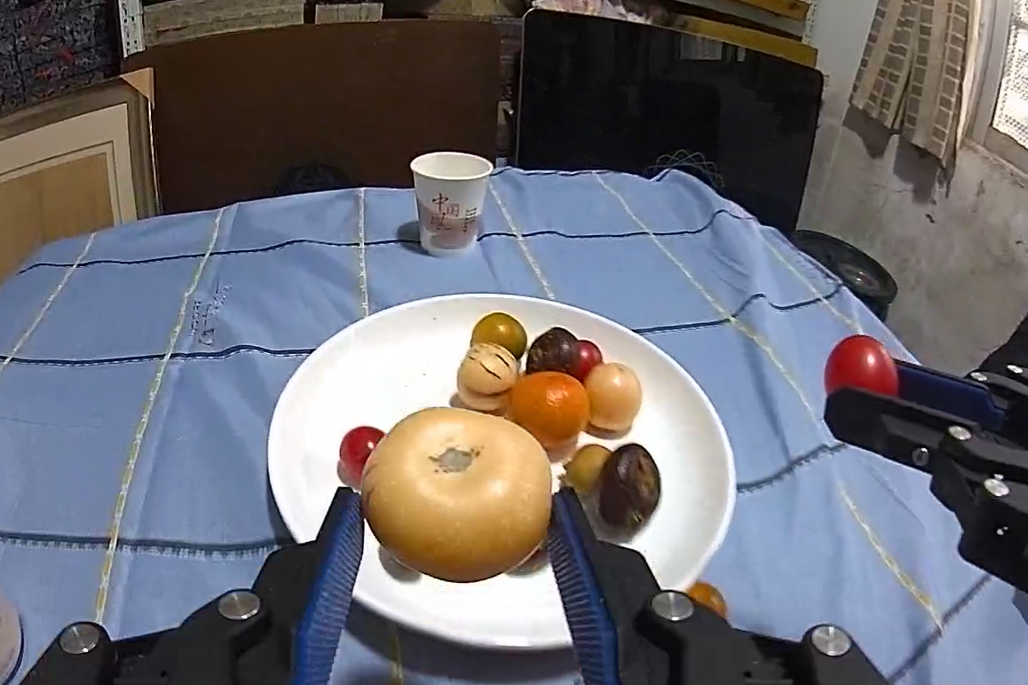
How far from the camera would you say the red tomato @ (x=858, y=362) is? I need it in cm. 14.2
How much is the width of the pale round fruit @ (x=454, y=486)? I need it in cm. 4.1
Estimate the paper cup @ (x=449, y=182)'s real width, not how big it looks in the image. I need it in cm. 5.9
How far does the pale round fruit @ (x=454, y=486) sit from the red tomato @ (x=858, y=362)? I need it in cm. 13.8
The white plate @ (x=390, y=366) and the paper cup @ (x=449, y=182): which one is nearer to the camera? white plate
